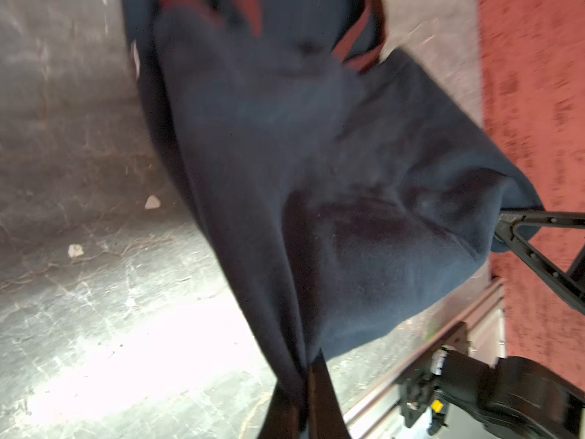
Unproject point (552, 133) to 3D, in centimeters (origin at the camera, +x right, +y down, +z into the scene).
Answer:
(49.9, -15.4, 44.8)

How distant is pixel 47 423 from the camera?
0.148 m

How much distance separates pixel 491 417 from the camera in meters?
0.287

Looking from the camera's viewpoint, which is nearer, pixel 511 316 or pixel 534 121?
pixel 534 121

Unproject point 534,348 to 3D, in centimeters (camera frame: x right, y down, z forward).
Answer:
(53.5, 26.6, 52.0)

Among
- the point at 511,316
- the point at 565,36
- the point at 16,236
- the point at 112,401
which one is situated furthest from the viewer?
the point at 511,316

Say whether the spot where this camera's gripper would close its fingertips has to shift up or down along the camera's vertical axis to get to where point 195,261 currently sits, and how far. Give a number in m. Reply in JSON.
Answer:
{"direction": "up", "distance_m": 0.021}

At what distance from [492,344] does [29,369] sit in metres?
0.711

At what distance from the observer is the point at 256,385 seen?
0.716 ft

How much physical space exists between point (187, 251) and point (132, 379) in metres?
0.085

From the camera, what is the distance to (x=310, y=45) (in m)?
0.227

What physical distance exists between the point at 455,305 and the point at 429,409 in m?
0.162

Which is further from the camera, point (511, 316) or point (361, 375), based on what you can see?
point (511, 316)

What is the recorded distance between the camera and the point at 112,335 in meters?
0.164

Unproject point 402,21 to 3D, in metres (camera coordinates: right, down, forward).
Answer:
(0.154, -0.259, 0.335)

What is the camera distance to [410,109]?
0.233 m

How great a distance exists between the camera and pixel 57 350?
0.150 meters

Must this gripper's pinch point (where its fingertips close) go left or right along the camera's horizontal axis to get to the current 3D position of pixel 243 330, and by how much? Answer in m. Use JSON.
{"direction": "left", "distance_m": 0.044}

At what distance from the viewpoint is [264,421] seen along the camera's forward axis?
0.063m

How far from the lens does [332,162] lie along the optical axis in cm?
20.9

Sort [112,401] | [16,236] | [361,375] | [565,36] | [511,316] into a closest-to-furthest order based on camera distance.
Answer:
[16,236]
[112,401]
[361,375]
[565,36]
[511,316]

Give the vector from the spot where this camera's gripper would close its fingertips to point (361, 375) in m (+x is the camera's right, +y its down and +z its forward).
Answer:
(0.079, 0.125, 0.198)

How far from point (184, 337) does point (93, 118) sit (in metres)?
0.150

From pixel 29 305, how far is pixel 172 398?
0.105m

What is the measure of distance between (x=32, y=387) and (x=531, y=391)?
1.460 feet

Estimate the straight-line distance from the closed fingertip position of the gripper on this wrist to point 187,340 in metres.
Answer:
0.128
